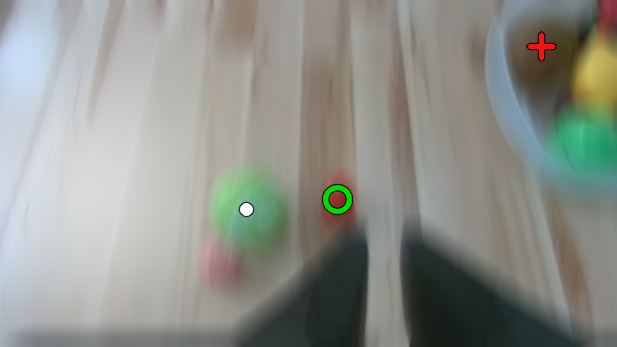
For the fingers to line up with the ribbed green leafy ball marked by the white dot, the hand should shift 8 cm left.
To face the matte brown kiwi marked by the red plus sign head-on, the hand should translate 12 cm right and 3 cm up.
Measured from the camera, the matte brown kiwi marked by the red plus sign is 31 cm away.
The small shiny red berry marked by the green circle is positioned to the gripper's left.
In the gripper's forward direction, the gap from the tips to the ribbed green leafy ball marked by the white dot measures 16 cm.
